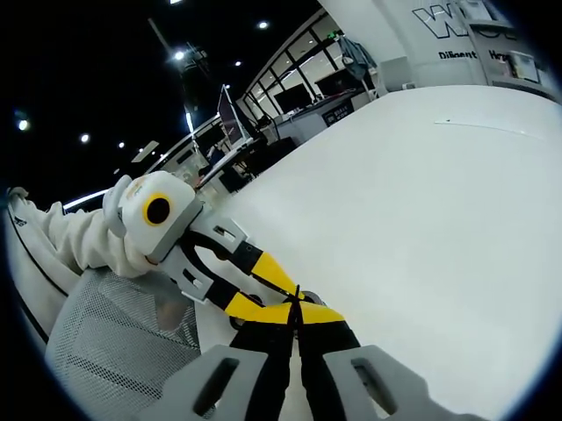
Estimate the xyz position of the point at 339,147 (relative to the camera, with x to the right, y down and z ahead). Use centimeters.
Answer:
(12.1, -16.9, 43.0)

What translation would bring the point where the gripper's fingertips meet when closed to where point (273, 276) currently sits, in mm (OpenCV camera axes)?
(-17, -14, 16)

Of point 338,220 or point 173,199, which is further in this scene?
point 338,220

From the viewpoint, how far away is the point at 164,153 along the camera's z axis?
4150 mm

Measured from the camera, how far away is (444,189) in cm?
15.9

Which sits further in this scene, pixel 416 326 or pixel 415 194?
pixel 415 194

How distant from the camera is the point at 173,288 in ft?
0.849

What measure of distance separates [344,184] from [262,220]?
158 mm

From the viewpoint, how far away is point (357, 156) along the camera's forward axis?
13.30 inches

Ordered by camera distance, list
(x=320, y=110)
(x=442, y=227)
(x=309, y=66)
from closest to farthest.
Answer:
1. (x=442, y=227)
2. (x=320, y=110)
3. (x=309, y=66)

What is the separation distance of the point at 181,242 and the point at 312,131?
2.194m

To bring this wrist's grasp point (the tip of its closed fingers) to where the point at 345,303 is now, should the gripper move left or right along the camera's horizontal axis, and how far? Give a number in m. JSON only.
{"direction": "right", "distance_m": 0.041}

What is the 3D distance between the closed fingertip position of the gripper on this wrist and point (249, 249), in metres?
0.058

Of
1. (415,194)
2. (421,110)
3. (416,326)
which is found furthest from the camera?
(421,110)

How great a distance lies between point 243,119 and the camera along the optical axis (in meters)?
0.591

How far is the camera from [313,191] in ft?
1.057

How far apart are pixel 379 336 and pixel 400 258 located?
7.0 cm

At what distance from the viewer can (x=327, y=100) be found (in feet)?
6.528

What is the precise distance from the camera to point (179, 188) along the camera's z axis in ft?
0.470

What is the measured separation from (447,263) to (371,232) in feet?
0.287

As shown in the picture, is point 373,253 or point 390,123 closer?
point 373,253

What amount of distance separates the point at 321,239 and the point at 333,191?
10.0 cm

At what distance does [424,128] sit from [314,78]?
12.097ft

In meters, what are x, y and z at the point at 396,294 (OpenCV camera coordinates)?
(0.082, 0.060, 0.118)

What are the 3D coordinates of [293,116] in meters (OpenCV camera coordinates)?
(0.044, -1.319, 2.212)

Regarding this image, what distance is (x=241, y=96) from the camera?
4.400 m

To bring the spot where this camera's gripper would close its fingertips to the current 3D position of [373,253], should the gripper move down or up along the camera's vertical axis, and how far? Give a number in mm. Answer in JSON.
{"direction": "up", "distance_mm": 26}
